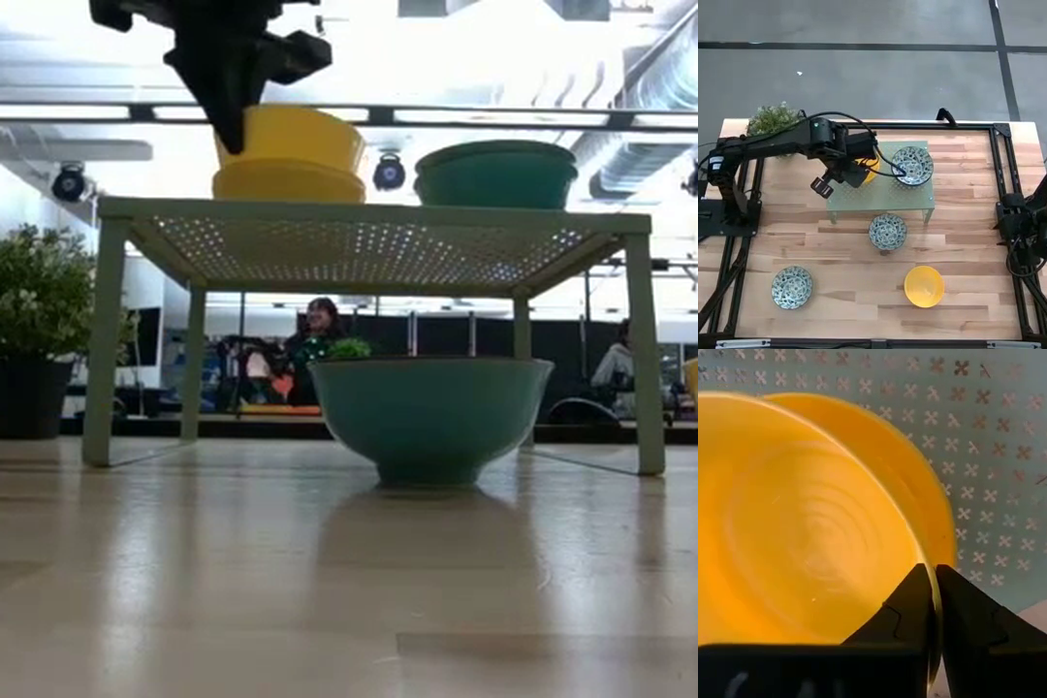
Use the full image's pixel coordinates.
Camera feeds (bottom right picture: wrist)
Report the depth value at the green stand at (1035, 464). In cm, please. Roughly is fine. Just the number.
14

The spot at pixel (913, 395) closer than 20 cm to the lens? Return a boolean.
True

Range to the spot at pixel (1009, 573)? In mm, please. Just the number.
160

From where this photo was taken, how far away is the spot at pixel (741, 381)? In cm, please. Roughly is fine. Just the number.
17

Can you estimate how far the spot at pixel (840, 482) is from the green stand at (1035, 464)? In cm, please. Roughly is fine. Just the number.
9

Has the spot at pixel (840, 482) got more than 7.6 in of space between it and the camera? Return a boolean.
False

